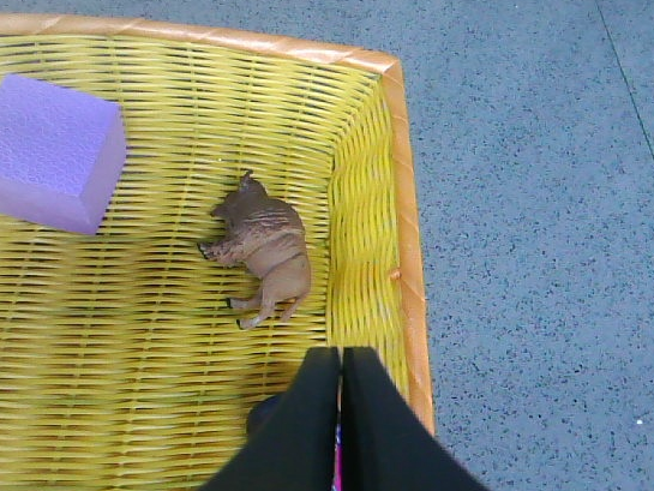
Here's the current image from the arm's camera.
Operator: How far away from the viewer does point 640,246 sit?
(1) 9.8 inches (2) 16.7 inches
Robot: 2
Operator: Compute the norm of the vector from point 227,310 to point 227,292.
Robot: 0.4 inches
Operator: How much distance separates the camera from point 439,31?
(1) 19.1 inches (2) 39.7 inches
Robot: 1
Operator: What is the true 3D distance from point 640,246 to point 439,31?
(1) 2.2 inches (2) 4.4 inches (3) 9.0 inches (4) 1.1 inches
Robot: 3
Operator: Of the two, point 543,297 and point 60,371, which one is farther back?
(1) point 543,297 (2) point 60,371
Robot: 1
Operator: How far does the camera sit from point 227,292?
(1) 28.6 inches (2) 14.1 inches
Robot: 2
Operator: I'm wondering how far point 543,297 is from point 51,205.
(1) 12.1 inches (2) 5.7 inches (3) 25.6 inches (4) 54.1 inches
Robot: 1
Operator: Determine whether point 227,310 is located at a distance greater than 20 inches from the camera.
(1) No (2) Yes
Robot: 1
